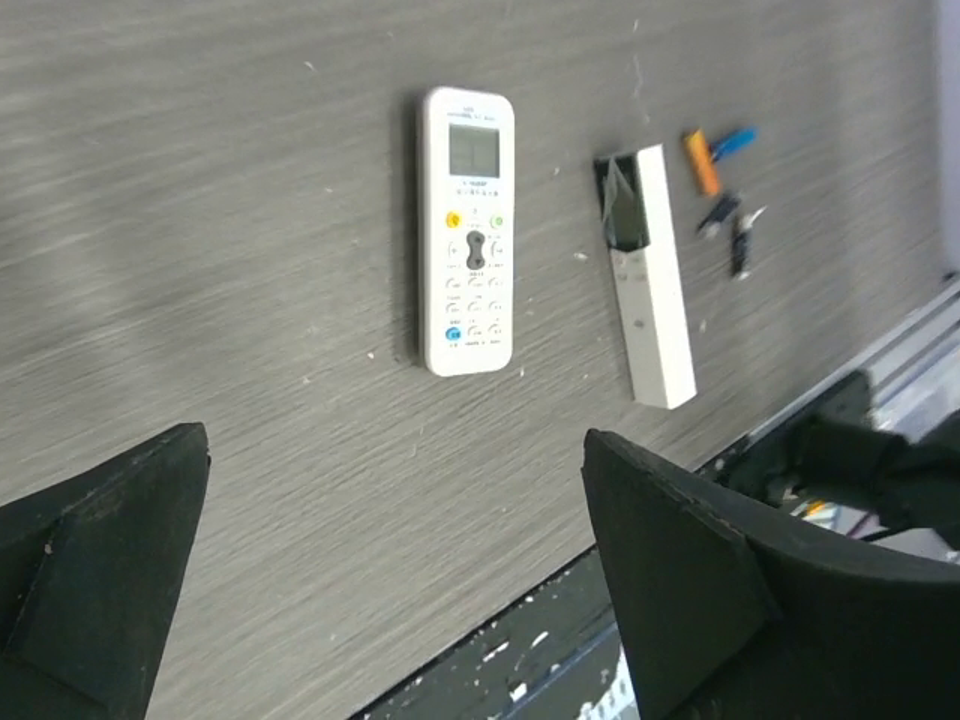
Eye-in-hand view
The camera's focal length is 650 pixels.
Operator: Where does the orange battery sit laterally compared with the fingertips? Use meters. Just the number. Count right as positive.
Robot: 0.183
Operator: How far away along the pointing direction is the orange battery from the gripper fingertips? Use meters. Just the number.
Robot: 0.278
Operator: For alignment with the white remote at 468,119, would you move the gripper left or right?
Robot: right
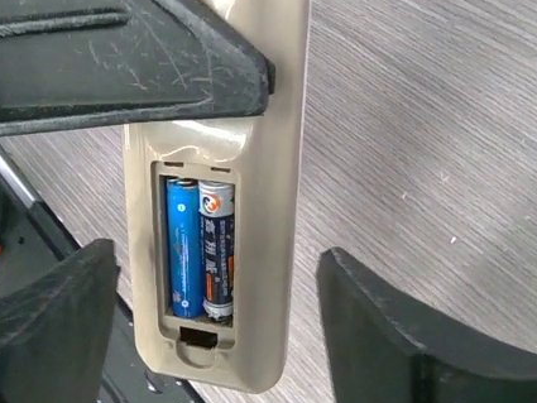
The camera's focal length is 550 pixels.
Operator: Where does the blue battery at 181,188 sit laterally compared with the fingertips? Use meters. Just the number. Count right as positive.
Robot: -0.009
Operator: How far away along the pointing direction is the blue battery at 181,188 from the gripper fingertips? Use meters. Just the number.
Robot: 0.011
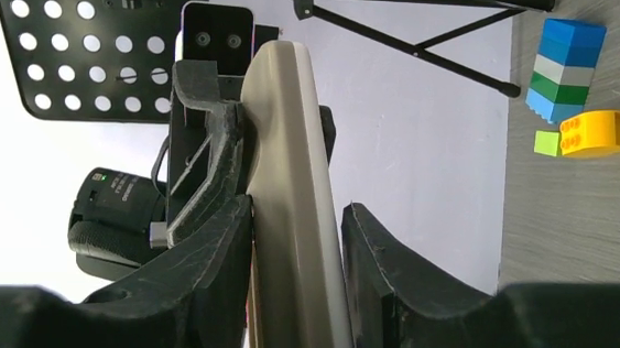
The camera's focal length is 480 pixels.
Operator: Where does the yellow block sit laterally compared with the fingertips? Use meters. Just the number. Use signs: + is right.
Robot: 0.251
Operator: How far away along the pointing direction is the yellow block from the gripper fingertips? Use meters. Just the number.
Robot: 0.199
